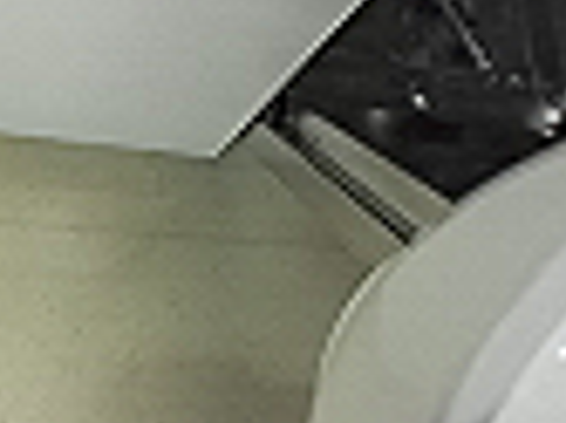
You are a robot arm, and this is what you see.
(1) Compute the depth of the spot at pixel (262, 358) in camera coordinates.
Solution: 94.4 centimetres
(2) Compute the depth of the spot at pixel (10, 153) in camera coordinates.
Solution: 86.9 centimetres
(3) Compute the depth of the spot at pixel (64, 324) in camera coordinates.
Solution: 83.5 centimetres
(4) Compute the depth of the spot at pixel (160, 405) in camera coordinates.
Solution: 85.9 centimetres
(5) Compute the depth of the spot at pixel (214, 119) in camera coordinates.
Solution: 78.6 centimetres
(6) Compute the depth of the spot at pixel (187, 262) in camera coordinates.
Solution: 93.7 centimetres
(7) depth of the spot at pixel (51, 85)
Solution: 70.7 centimetres
